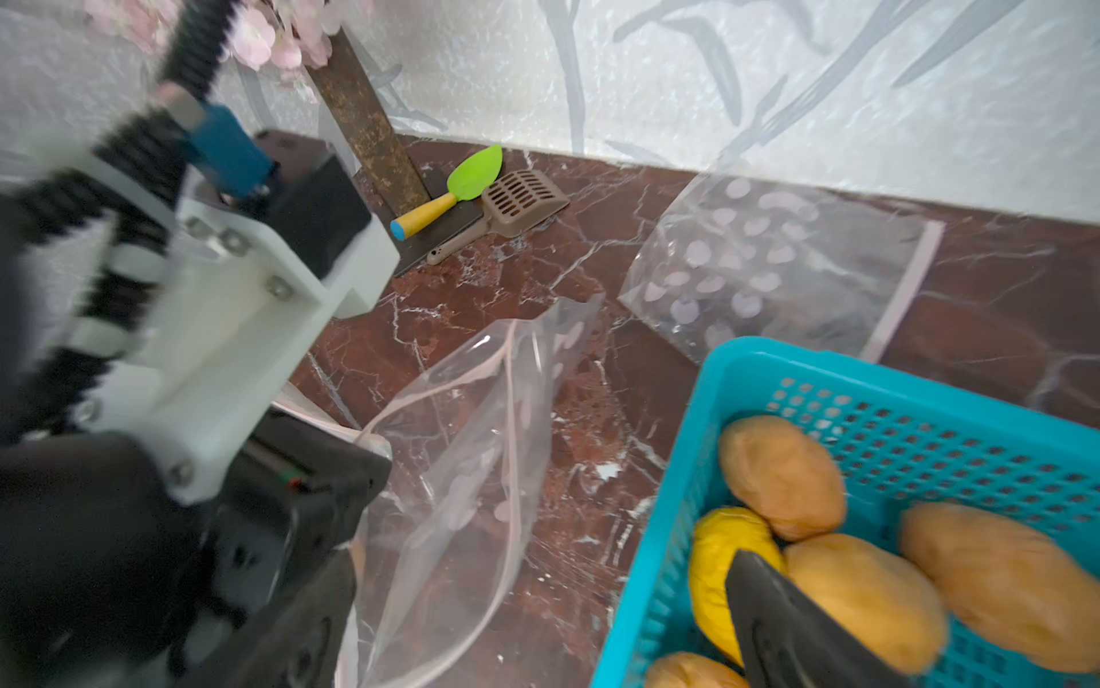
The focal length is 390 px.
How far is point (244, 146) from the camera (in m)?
0.10
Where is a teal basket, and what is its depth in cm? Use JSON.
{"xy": [922, 440], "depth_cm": 23.8}
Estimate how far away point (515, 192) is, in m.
0.50
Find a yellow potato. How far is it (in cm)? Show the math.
Location: (781, 471)
Edges: (753, 509), (815, 441)
Span in the image = √((815 − 753)² + (509 − 441)²) = 92 px
Real span ≈ 5.9 cm
Distance from the camera = focal length × real span / span in the image = 390 × 5.9 / 92 = 25.0 cm
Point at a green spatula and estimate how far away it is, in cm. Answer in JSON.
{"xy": [479, 170], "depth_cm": 55.7}
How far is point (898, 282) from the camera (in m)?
0.36
